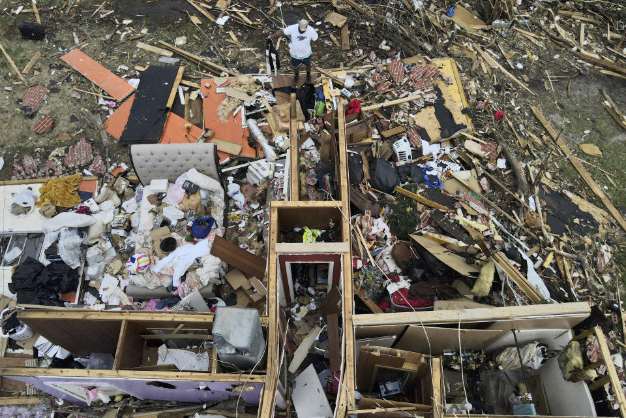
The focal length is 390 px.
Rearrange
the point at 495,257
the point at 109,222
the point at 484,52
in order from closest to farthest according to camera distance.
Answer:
the point at 495,257 < the point at 109,222 < the point at 484,52

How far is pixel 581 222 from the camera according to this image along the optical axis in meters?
7.45

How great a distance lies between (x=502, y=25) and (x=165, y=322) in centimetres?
1037

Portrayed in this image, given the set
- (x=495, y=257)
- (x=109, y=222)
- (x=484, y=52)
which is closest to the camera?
(x=495, y=257)

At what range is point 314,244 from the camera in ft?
15.9

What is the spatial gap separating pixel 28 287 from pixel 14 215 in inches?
65.0

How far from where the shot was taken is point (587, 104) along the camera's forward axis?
29.5 ft

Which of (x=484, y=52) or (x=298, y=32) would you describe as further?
(x=484, y=52)

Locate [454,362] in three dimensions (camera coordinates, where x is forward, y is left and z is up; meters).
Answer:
(5.24, -1.92, -2.08)

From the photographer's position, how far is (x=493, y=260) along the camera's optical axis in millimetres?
5742

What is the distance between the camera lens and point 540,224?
718 cm

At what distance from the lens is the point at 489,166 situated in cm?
792

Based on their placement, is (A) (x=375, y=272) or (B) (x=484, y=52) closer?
(A) (x=375, y=272)

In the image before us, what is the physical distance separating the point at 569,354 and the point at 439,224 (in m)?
2.73

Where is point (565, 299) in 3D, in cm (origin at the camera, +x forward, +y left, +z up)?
(643, -420, -151)

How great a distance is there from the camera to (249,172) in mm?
7664

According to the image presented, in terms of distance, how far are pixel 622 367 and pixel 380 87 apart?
265 inches

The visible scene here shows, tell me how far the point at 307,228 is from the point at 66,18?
9229 mm

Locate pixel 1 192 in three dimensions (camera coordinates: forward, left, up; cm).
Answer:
(738, 596, 32)

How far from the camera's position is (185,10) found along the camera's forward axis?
1016cm

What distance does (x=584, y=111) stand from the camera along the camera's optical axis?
29.1 feet

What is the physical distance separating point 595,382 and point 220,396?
4.44 meters

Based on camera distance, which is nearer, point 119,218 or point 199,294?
point 199,294
